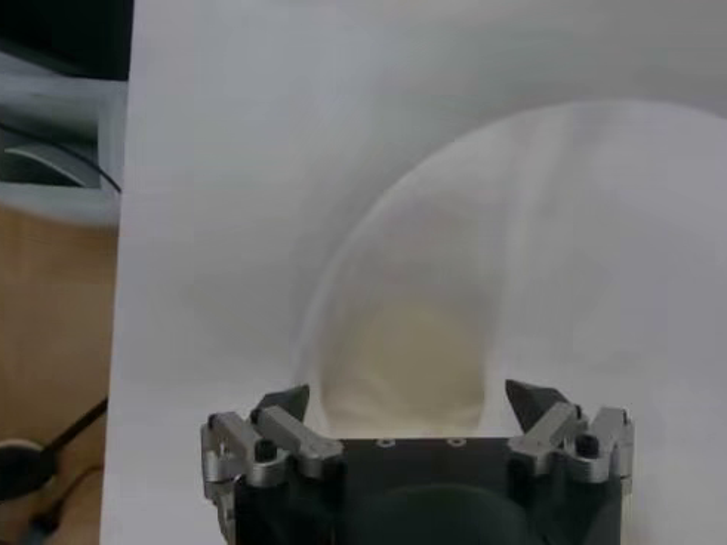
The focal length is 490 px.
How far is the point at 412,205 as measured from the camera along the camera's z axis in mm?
233

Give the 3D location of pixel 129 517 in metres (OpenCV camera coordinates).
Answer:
(-0.126, 0.132, 0.264)

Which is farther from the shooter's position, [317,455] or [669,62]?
[669,62]

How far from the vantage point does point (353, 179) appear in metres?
0.256

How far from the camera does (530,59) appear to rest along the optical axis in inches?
9.86

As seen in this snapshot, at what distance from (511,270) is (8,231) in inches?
43.57

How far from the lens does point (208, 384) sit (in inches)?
10.29

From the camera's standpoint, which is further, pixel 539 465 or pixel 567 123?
pixel 567 123

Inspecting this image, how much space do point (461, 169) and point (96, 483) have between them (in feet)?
3.672

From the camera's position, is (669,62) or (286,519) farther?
(669,62)

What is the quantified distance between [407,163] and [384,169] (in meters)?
0.013

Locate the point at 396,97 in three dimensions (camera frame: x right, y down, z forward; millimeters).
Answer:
(17, -91, 255)

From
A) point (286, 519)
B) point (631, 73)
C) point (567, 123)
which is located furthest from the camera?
point (631, 73)

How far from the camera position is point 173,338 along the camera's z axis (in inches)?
10.31

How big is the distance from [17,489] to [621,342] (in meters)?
1.189

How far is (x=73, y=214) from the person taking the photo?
0.815 meters

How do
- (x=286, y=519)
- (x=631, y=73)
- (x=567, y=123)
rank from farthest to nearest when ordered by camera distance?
(x=631, y=73), (x=567, y=123), (x=286, y=519)

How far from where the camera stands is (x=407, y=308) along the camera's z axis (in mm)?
243

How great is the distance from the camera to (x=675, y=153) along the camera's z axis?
0.745ft

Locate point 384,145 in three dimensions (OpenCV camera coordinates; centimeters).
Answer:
(1.1, -6.6, 25.5)

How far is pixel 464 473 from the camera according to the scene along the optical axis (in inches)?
5.76

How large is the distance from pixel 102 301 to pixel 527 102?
3.223ft

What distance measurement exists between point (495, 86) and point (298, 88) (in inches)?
4.04
